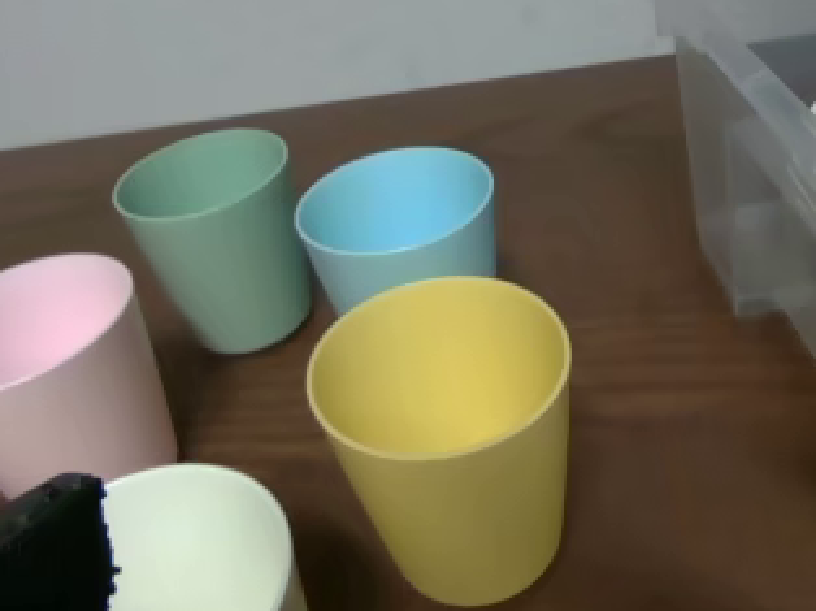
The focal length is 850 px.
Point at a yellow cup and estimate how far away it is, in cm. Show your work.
Pixel: (440, 367)
Opposite edges: (431, 596), (442, 279)
Apparent span = √((442 − 431)² + (596 − 279)²) = 317 px
Physical span ≈ 9.9 cm
Distance from the camera = focal length × physical span ÷ apparent span = 850 × 9.9 ÷ 317 = 26.5 cm
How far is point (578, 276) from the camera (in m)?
0.403
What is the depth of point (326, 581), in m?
0.282
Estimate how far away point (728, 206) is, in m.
0.329
